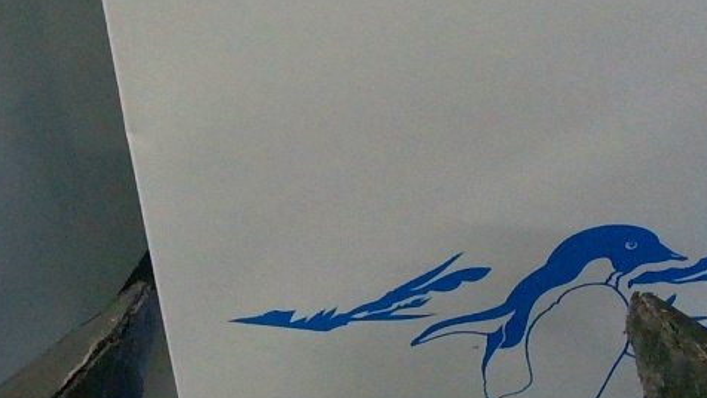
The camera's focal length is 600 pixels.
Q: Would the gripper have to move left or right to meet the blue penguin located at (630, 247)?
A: Right
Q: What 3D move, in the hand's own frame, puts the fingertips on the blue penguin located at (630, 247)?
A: 10.2 centimetres right, then 6.3 centimetres down, then 10.4 centimetres forward
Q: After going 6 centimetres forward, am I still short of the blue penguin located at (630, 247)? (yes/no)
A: Yes
